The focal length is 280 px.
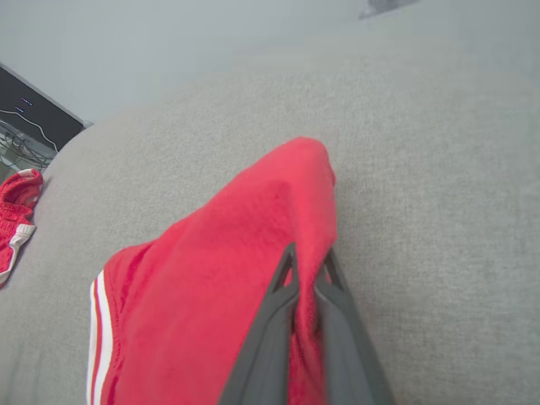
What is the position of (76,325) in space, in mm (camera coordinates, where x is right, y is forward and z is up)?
(-173, 256, -110)

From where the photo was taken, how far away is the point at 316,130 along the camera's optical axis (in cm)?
21.5

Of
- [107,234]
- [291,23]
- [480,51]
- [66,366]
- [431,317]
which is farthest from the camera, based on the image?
[291,23]

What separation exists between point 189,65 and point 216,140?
531 millimetres

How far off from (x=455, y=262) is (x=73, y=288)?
329mm

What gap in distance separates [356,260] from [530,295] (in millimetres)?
79

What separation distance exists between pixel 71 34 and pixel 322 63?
0.730 meters

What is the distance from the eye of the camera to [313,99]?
23.8 cm

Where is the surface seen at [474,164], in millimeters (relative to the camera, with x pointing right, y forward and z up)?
(111, 139, 21)

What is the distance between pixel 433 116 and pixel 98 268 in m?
0.309

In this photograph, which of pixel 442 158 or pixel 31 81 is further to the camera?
pixel 31 81

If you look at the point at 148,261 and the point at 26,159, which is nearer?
the point at 148,261

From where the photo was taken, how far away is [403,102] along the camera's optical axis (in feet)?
0.614

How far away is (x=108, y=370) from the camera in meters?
0.180

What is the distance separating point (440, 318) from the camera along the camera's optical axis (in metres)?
0.114

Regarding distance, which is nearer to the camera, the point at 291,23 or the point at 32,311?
the point at 32,311

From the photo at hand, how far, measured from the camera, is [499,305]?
4.11 inches

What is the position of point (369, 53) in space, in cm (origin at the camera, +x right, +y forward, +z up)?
(8.6, 23.8, 12.8)

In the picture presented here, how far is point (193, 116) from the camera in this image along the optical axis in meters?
0.337

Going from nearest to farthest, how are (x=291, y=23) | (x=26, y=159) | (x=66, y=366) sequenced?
(x=66, y=366) < (x=291, y=23) < (x=26, y=159)

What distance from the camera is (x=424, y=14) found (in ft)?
0.768

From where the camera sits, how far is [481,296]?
0.110 m

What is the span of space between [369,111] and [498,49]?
93 mm
